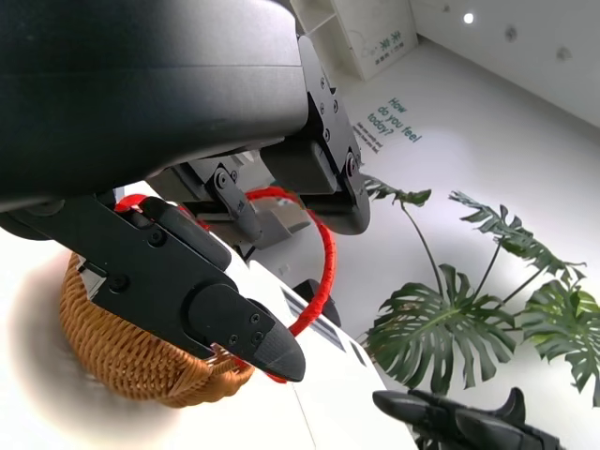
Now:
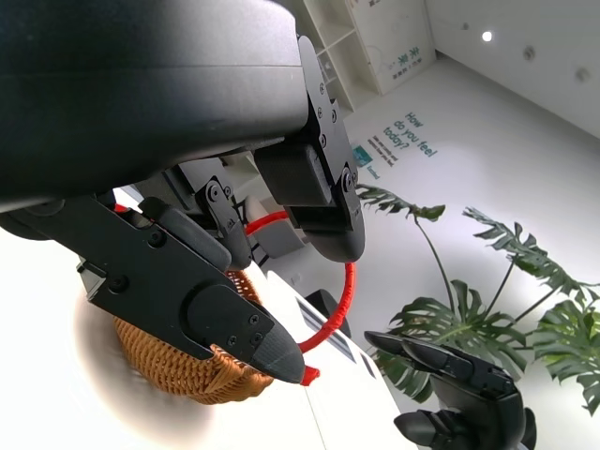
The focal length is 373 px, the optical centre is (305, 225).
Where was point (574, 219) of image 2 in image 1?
[558, 200]
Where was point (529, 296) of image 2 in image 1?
[516, 278]
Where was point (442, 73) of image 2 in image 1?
[424, 57]
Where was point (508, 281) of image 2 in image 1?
[495, 263]
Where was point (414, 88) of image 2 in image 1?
[397, 73]
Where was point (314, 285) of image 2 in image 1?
[302, 275]
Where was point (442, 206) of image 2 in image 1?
[428, 191]
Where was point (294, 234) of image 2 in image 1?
[281, 225]
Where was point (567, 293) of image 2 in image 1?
[553, 273]
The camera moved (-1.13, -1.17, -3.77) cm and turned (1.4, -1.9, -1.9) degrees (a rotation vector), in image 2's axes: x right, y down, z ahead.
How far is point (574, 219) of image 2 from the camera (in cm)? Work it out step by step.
Same point in image 1: (558, 200)
Lens distortion: small
With the camera's turn undone = (558, 200) rotated by (-1.4, 1.9, 1.9) degrees = (577, 217)
Parallax in x = 577 - 574 = 3 px, too small to triangulate
Depth by eye ≈ 244.8 cm
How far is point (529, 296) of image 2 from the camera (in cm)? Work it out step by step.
Same point in image 1: (516, 278)
Lens distortion: small
With the camera's turn undone = (516, 278) rotated by (-1.4, 1.9, 1.9) degrees = (531, 296)
Parallax in x = 531 - 529 = 2 px, too small to triangulate
Depth by eye ≈ 231.0 cm
